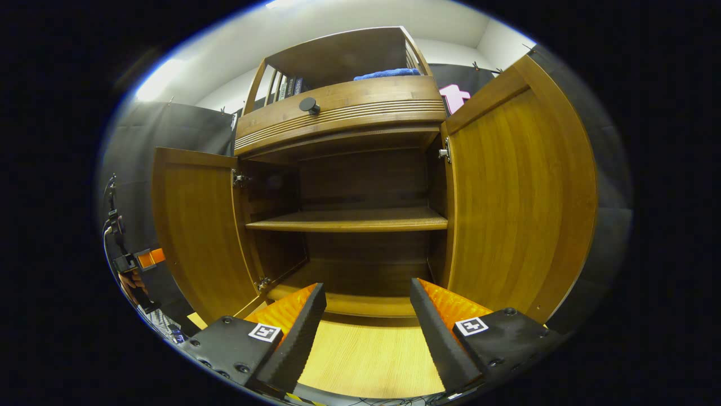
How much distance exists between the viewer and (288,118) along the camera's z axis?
38.6 centimetres

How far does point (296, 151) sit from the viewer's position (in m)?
0.465

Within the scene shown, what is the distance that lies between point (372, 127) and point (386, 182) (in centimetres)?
31.3

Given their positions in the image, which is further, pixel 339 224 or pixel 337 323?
pixel 337 323

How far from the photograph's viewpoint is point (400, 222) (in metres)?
0.368

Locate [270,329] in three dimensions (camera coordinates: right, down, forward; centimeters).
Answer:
(-4.7, 7.1, 6.2)

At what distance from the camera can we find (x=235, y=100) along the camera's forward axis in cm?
111.0

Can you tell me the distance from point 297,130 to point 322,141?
0.076 m

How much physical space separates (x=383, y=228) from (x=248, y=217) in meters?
0.403

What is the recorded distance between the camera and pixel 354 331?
422 mm

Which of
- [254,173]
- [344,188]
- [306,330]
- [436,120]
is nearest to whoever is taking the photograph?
[306,330]

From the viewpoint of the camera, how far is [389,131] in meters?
0.345

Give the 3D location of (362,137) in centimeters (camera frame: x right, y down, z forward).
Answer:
(0.0, -18.2, 38.5)

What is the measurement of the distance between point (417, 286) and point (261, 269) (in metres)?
0.525

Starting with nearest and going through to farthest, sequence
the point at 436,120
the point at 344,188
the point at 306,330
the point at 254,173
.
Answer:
the point at 306,330, the point at 436,120, the point at 254,173, the point at 344,188

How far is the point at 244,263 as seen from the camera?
0.418 metres

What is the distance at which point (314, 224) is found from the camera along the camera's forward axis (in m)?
0.403

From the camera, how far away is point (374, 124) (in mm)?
342

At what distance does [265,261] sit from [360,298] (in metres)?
0.331

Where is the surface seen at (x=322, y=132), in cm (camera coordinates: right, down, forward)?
(-9.1, -19.5, 37.2)

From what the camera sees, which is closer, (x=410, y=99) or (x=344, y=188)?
(x=410, y=99)

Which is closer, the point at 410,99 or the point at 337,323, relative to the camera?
the point at 410,99

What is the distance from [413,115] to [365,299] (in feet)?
1.790
